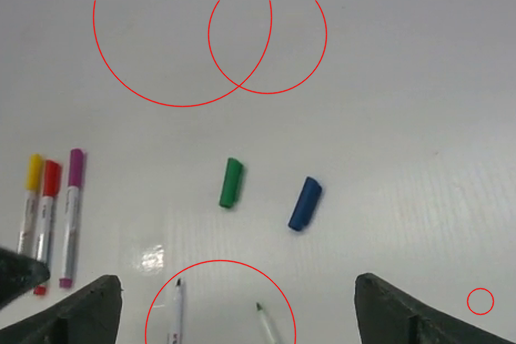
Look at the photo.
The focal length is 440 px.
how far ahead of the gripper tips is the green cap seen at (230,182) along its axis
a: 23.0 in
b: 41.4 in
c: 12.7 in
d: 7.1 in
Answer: d
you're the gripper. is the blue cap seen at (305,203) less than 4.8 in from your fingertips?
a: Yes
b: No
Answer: b
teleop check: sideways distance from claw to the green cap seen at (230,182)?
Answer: 0.3 in left
